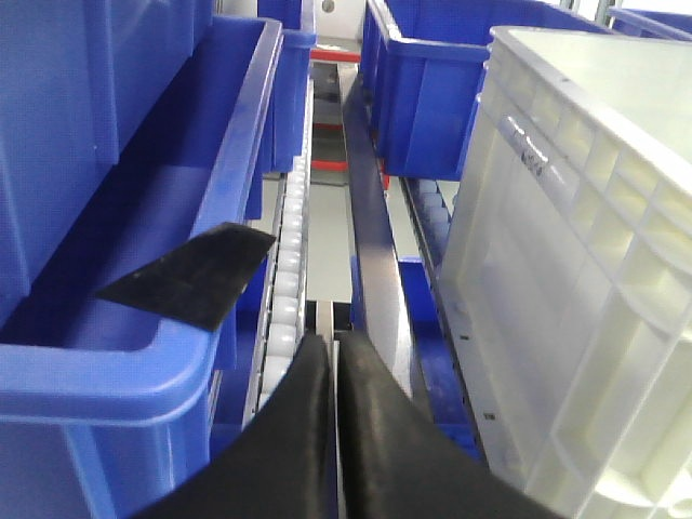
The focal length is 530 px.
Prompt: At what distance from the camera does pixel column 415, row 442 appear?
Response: 7.4 cm

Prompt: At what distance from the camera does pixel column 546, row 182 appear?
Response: 28.0 cm

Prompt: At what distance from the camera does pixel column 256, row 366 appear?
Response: 38.6 cm

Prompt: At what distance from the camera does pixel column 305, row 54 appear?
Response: 59.3 cm

